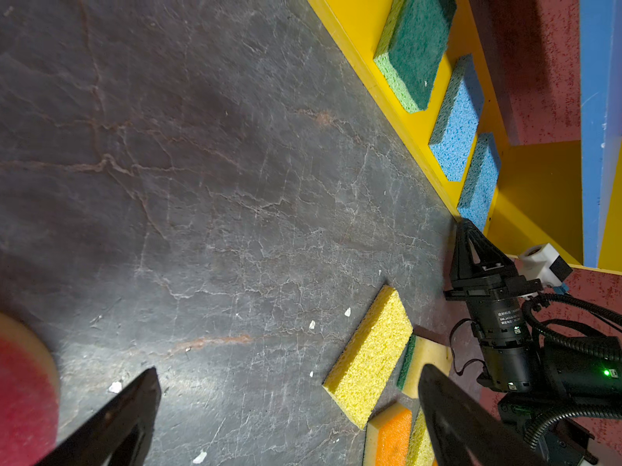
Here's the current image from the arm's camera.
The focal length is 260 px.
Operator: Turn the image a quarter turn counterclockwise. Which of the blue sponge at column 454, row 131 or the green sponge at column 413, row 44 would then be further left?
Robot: the green sponge
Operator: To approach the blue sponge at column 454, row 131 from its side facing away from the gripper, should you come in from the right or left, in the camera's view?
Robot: right
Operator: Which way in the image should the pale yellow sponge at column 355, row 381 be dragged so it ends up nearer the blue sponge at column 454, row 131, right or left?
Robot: right
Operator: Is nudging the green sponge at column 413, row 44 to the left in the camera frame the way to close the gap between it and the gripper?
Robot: yes
